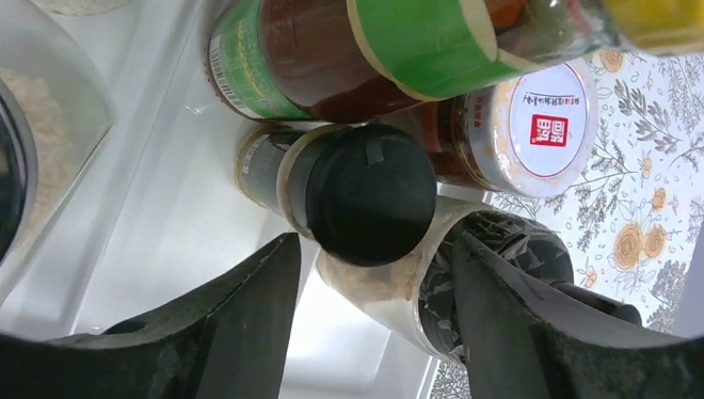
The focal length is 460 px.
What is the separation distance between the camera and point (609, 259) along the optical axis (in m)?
0.37

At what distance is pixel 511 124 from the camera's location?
16.0 centimetres

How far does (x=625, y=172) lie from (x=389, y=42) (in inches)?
13.69

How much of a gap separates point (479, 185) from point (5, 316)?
0.19 m

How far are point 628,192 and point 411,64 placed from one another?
0.35m

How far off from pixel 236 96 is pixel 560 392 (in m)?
0.15

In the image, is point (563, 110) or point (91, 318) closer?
point (563, 110)

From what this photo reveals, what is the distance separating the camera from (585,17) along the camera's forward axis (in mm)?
58

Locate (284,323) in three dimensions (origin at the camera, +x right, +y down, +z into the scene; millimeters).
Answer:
(-18, 34, 127)

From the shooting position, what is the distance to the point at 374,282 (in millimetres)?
184

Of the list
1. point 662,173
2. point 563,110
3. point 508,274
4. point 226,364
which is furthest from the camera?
point 662,173

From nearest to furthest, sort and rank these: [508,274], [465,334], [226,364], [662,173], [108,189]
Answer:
[226,364] < [508,274] < [465,334] < [108,189] < [662,173]

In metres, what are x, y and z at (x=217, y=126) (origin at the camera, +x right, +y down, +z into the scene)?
(-0.060, -0.033, 0.210)

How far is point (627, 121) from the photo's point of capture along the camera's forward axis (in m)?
0.35

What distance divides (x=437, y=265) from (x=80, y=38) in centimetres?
16.1

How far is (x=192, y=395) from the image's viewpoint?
0.07 m

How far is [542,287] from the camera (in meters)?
0.10

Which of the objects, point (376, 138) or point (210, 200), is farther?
point (210, 200)

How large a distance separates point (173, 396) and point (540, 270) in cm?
12.5

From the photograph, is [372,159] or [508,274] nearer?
[508,274]

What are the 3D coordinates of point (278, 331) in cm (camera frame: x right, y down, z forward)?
(-1.9, 3.4, 12.2)

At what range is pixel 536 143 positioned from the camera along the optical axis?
167 millimetres

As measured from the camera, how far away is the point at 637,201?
37.4 centimetres
